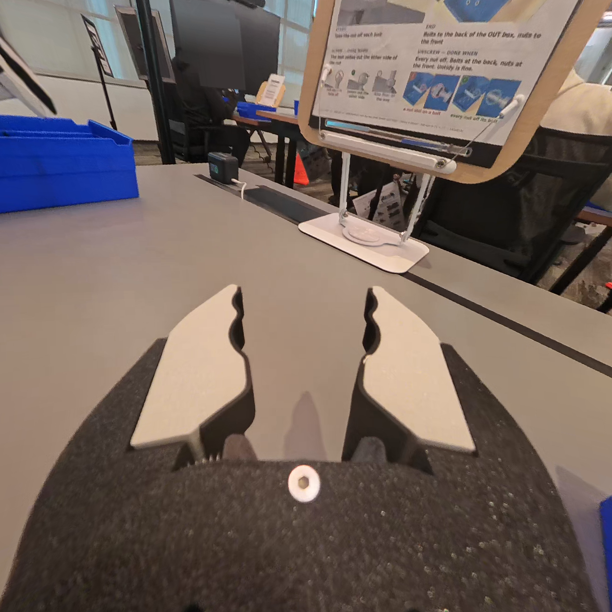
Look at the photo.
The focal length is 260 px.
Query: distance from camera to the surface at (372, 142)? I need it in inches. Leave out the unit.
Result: 15.1
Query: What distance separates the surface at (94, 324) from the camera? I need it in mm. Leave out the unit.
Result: 251
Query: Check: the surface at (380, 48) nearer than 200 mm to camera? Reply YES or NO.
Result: NO.
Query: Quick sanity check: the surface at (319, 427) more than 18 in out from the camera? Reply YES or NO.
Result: NO.
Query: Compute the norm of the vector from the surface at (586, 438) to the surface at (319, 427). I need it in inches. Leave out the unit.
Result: 9.3
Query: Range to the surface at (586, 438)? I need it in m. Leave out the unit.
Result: 0.225
